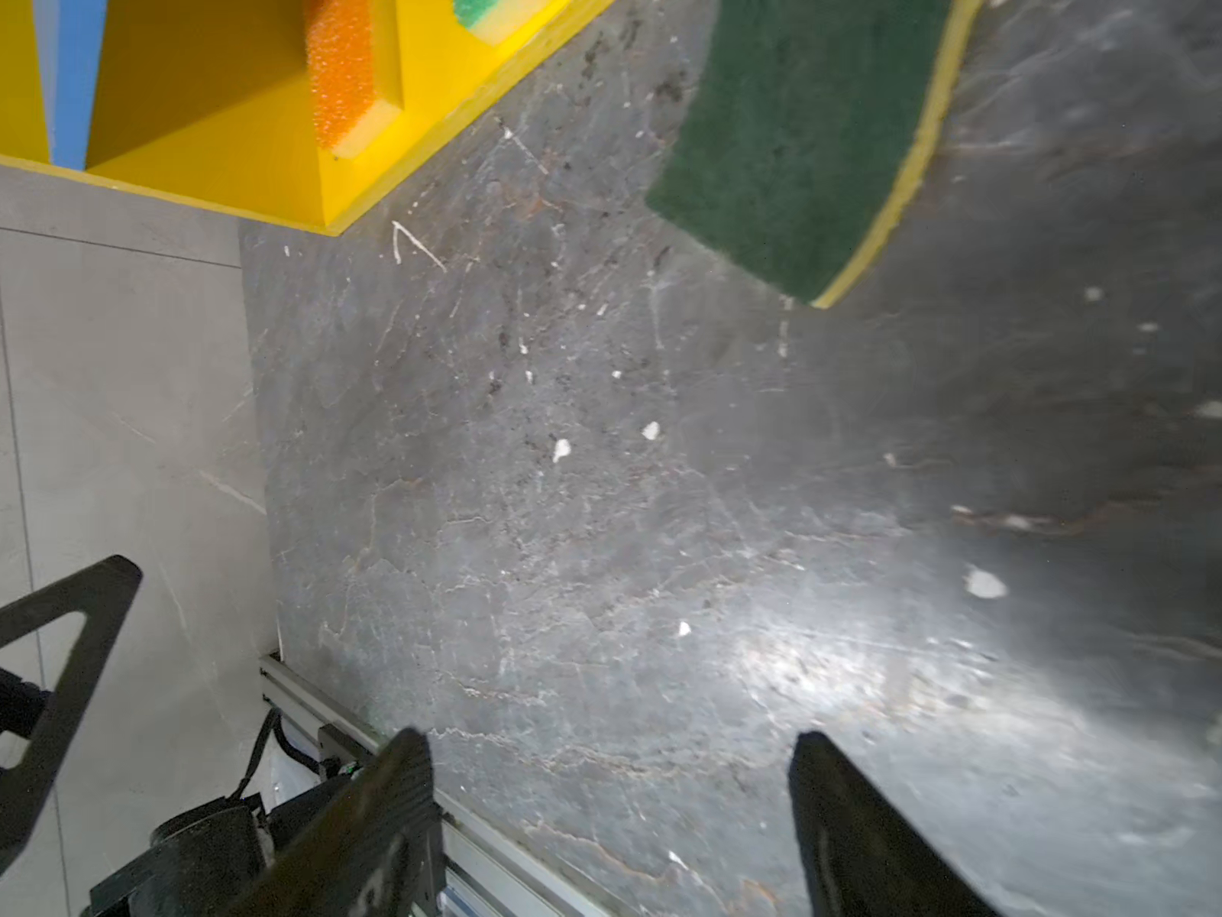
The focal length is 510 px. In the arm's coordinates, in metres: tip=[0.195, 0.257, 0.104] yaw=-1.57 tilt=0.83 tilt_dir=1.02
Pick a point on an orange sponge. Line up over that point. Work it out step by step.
Orange sponge: pixel (371, 33)
Where the gripper would land: (809, 610)
Error right in the image ≈ -0.219 m
Error up in the image ≈ 0.246 m
Image right, in the arm's axes = (cos(yaw), sin(yaw)) = (cos(-1.57), sin(-1.57)) = (0.001, -1.000)
Image up, in the arm's axes = (-sin(yaw), cos(yaw)) = (1.000, 0.001)
Move = error right * image right + error up * image up = -0.219 * (0.001, -1.000) + 0.246 * (1.000, 0.001) = (0.246, 0.219) m
Goal = tip + move = (0.195, 0.257) + (0.246, 0.219) = (0.441, 0.476) m
Length of the move = sqrt(0.246^2 + 0.219^2) = 0.329 m
Lined up before moving (within 0.02 m)? 0.329 >= 0.02, so no
